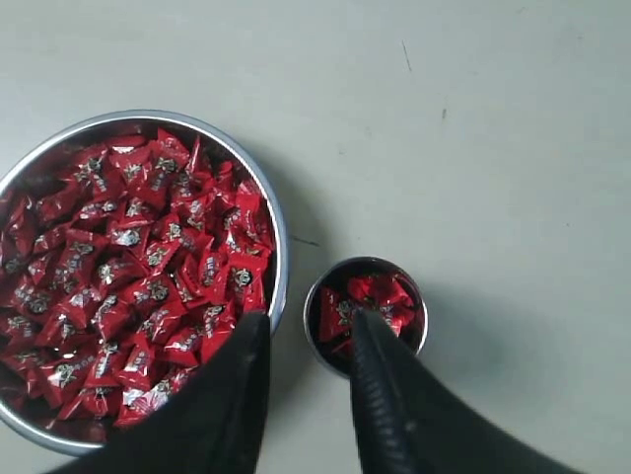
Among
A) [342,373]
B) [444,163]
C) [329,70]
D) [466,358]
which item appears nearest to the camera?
[342,373]

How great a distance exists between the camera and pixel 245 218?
0.334 meters

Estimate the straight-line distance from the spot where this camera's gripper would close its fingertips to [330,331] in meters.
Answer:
0.156

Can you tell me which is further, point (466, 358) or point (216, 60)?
point (216, 60)

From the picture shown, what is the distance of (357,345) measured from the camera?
0.347ft

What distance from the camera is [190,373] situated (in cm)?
30.9

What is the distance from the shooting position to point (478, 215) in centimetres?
34.3

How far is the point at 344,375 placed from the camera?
0.840 ft

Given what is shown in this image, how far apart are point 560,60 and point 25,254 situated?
1.361 ft

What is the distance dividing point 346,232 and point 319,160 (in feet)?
0.197

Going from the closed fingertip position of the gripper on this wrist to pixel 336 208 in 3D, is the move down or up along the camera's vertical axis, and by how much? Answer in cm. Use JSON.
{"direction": "up", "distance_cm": 3.7}

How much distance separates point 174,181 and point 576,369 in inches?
11.85

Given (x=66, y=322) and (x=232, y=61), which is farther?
(x=232, y=61)

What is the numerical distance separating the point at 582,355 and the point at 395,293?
13.5 centimetres

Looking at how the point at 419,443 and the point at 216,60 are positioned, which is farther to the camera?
the point at 216,60

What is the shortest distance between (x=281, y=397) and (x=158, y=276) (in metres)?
0.119

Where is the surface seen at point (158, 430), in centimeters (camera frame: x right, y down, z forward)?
(-2.2, 3.0, 6.9)

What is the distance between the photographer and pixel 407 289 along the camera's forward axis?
0.904 ft

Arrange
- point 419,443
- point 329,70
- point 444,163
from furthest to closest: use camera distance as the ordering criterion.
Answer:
1. point 329,70
2. point 444,163
3. point 419,443

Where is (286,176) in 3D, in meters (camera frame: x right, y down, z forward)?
(-0.021, -0.030, 0.368)

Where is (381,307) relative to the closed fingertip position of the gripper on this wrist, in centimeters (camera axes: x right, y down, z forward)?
(4.0, 2.1, 16.2)

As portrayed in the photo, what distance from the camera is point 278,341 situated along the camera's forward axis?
338mm

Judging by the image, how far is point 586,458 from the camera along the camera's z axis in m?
0.298

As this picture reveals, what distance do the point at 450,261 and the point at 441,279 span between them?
0.048 feet

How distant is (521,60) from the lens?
0.370m

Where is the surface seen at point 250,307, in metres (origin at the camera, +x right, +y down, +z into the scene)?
(-0.041, 0.060, 0.320)

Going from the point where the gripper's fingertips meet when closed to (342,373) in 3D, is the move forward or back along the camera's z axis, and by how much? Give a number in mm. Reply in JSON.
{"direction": "forward", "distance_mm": 136}
